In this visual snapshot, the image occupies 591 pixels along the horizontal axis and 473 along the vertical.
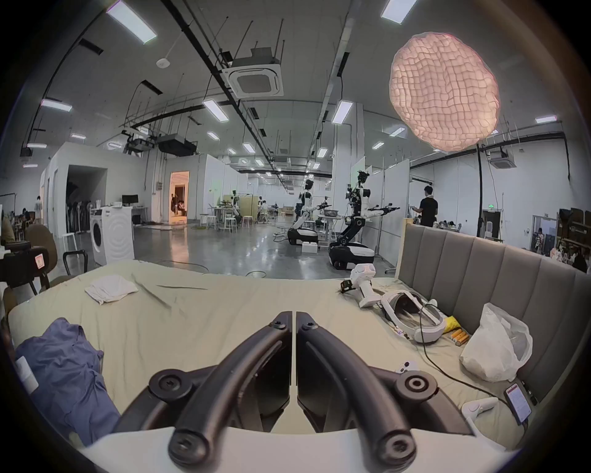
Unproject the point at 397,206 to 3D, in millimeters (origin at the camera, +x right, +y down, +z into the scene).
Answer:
(1642, -494, 2487)

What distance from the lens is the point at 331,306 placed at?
684 millimetres

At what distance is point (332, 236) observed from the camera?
4438 millimetres

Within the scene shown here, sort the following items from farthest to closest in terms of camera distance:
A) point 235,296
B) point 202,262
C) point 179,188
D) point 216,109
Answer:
point 179,188, point 216,109, point 202,262, point 235,296

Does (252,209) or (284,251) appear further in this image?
(252,209)

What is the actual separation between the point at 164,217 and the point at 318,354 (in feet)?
26.452

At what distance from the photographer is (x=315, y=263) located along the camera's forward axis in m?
2.789

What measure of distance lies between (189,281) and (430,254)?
47.88 inches

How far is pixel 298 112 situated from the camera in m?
5.392

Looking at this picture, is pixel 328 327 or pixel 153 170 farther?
pixel 153 170

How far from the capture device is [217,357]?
1.170 feet

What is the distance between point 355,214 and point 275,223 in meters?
4.348

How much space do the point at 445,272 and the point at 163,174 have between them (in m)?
8.559

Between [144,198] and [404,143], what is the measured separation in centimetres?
1097.5

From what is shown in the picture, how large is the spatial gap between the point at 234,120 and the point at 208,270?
19.370ft

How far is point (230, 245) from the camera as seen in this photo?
3663 millimetres

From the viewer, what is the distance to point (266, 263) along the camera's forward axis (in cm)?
267.2

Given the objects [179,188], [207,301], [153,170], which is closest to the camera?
[207,301]

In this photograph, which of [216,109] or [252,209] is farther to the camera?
[252,209]

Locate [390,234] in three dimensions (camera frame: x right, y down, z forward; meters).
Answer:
(1.673, -0.036, 2.821)

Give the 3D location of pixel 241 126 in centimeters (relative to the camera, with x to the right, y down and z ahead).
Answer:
(-216.8, -437.5, 583.1)

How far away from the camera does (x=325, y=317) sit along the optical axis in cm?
60.0

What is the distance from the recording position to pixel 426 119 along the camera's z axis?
2.543 feet
